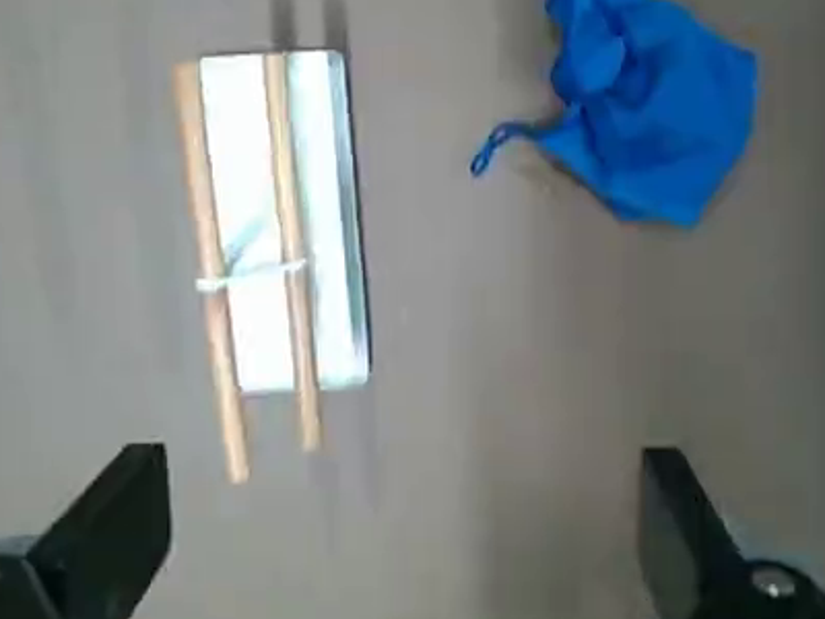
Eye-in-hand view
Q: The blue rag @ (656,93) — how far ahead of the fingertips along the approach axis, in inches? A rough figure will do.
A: 15 in
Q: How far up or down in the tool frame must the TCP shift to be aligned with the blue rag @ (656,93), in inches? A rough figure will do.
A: Up by 3 in
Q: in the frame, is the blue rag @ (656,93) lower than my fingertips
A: No
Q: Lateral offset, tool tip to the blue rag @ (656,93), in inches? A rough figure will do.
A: Right by 5 in
